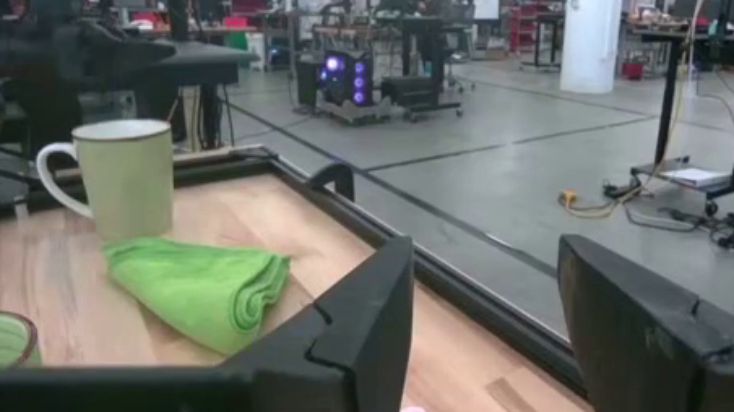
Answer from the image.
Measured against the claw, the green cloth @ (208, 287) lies left.
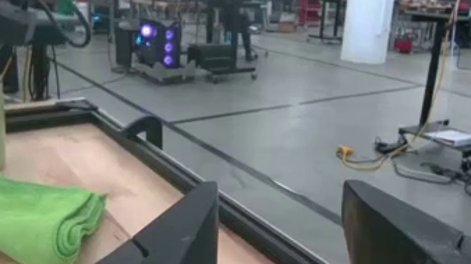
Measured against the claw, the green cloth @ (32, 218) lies left.
